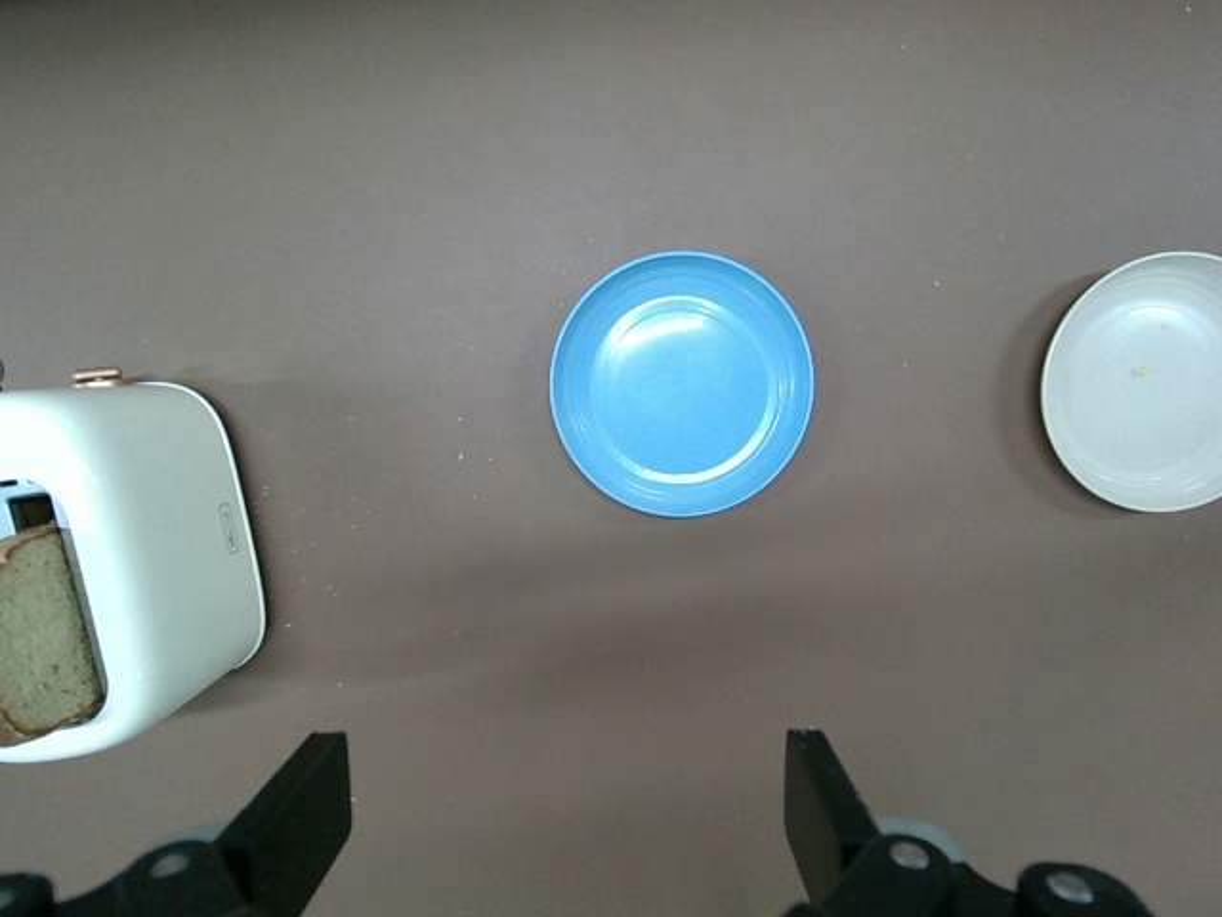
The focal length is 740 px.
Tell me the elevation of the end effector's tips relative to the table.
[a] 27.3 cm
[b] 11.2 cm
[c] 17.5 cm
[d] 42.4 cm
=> d
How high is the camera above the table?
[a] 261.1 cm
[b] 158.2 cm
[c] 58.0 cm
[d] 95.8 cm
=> c
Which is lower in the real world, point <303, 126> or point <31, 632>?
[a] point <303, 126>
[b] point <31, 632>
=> a
